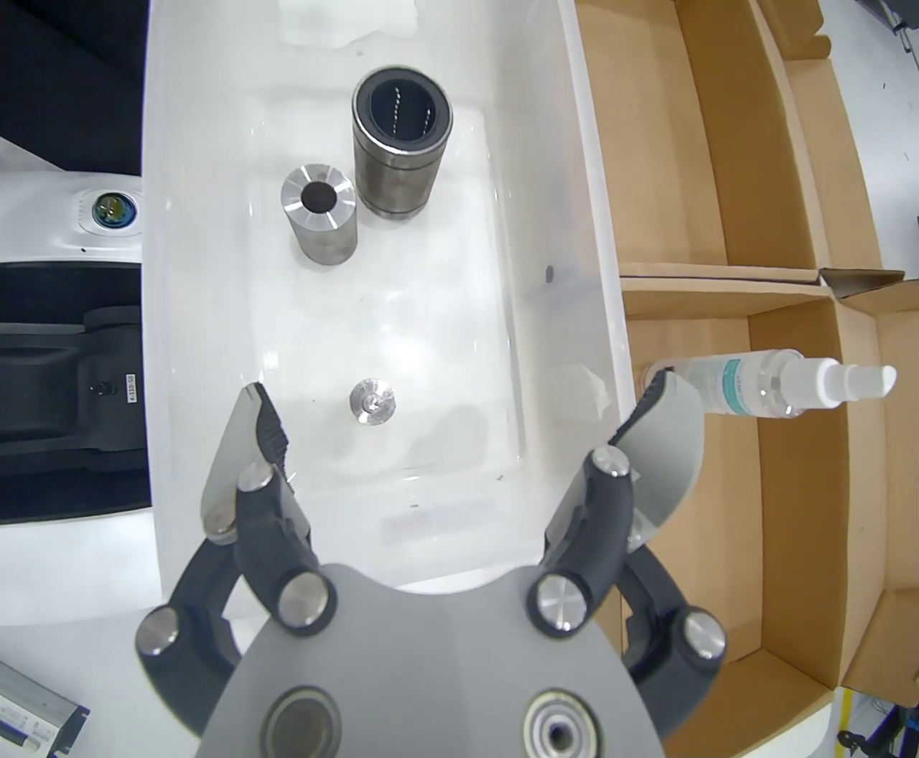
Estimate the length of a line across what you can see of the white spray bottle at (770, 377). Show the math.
Actual size ≈ 3.9 cm
Edge pixels: (770, 349), (770, 418)
Size in pixels = 418 − 349 = 69 px
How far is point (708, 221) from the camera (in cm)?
29.1
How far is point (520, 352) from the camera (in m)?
0.246
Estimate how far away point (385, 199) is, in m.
0.210
